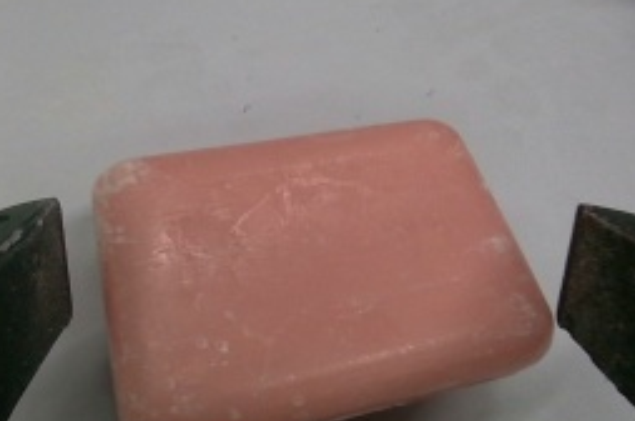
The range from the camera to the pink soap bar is 8.9 cm.
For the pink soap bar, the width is 4.9 cm.
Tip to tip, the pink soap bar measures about 7.2 cm.
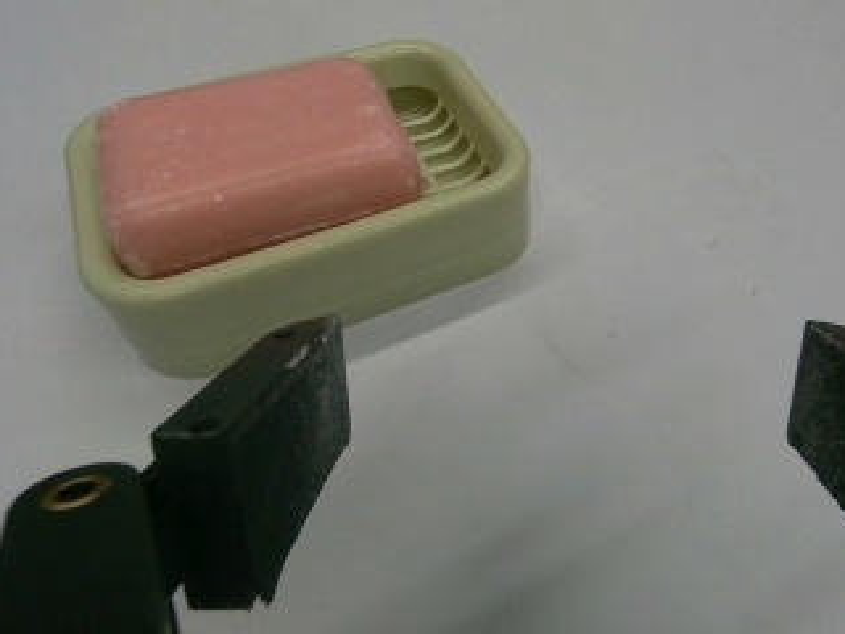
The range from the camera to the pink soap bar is 14.1 cm.
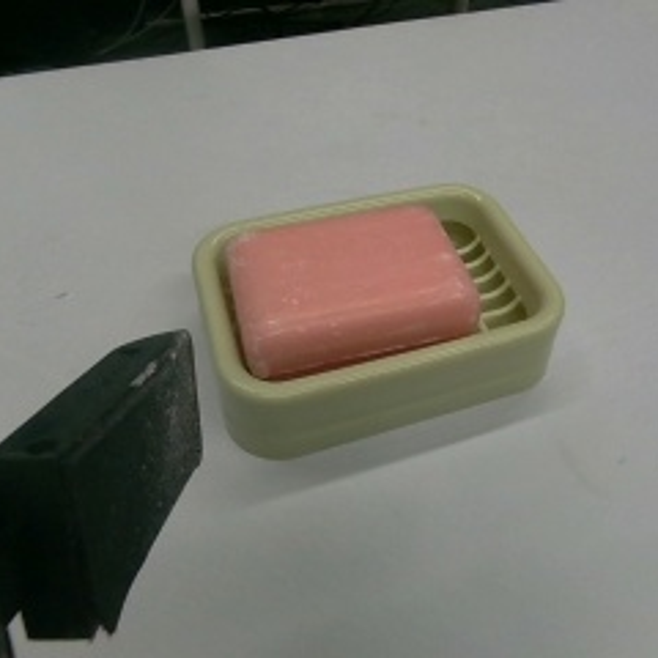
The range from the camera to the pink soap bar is 18.8 cm.
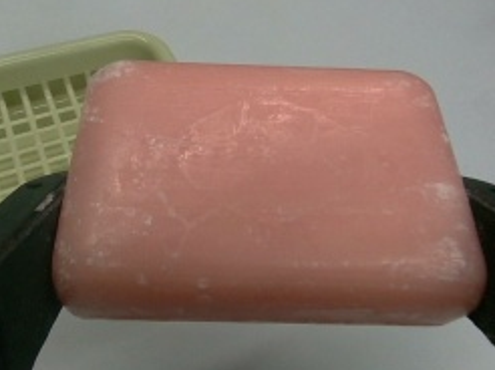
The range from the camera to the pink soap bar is 7.3 cm.
